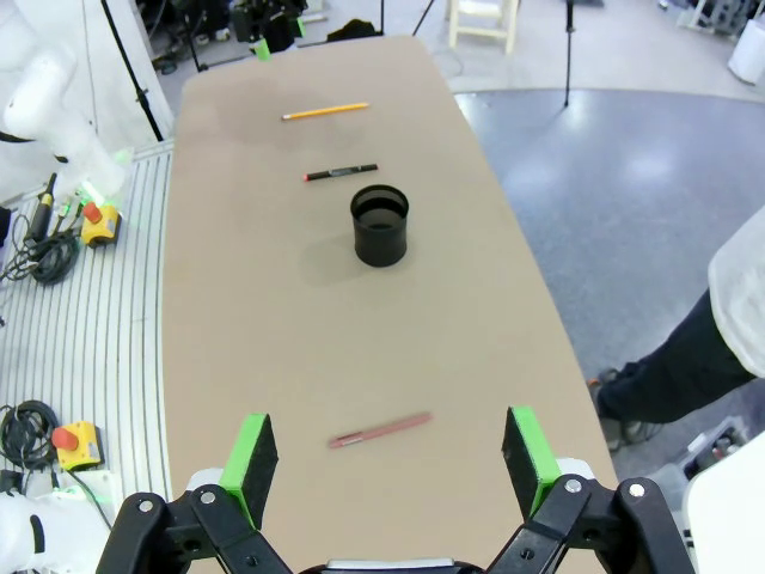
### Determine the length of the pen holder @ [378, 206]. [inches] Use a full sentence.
Lengthwise, the pen holder @ [378, 206] comes in at around 4.9 inches.

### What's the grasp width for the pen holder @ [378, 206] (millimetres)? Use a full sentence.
Edge to edge, the pen holder @ [378, 206] spans 71 millimetres.

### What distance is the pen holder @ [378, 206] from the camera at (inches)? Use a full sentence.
In camera coordinates, the pen holder @ [378, 206] has a depth of 24.7 inches.

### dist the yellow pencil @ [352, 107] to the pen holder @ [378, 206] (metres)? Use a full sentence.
In the real scene, the yellow pencil @ [352, 107] and the pen holder @ [378, 206] are separated by 0.337 metres, point to point.

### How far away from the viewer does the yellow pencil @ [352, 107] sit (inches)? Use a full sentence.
From where the picture was taken, the yellow pencil @ [352, 107] is about 32.9 inches away.

